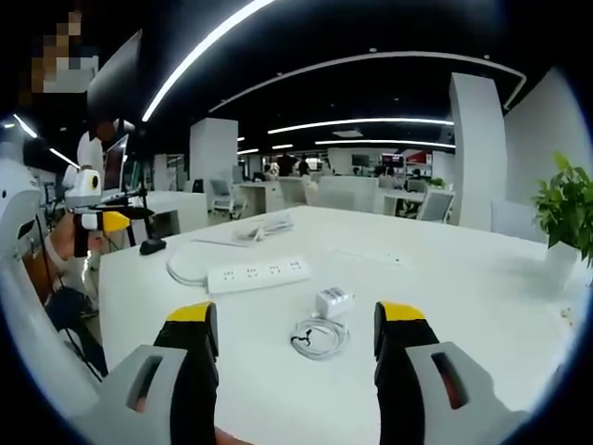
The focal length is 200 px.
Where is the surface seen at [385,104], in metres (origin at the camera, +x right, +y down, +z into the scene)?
(1.907, -2.495, 3.293)

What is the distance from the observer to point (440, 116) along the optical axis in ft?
9.801

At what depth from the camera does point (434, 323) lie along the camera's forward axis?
22.1cm

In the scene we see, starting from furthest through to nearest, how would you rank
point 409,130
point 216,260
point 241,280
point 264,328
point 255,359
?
point 409,130, point 216,260, point 241,280, point 264,328, point 255,359

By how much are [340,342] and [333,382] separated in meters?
0.061

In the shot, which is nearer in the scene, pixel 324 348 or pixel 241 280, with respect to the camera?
pixel 324 348

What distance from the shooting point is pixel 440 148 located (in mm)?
3810

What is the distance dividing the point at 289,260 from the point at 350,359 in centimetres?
25.0

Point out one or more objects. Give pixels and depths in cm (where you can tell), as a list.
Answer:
- coiled white cord [318, 336]
- small white charger [333, 302]: 26.1 cm
- white power strip [257, 274]: 35.8 cm
- potted green plant [563, 213]

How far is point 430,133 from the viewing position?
3803mm

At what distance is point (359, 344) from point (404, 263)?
11.72 inches

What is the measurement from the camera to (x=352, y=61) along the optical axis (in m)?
2.056

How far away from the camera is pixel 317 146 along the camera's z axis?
15.981 ft

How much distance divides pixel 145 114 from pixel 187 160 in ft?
6.257

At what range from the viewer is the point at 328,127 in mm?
4693

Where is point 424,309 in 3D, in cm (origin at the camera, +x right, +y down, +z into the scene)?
(22.2, 15.1, 25.9)

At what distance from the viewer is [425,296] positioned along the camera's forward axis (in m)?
0.294

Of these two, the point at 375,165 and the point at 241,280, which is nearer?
the point at 241,280
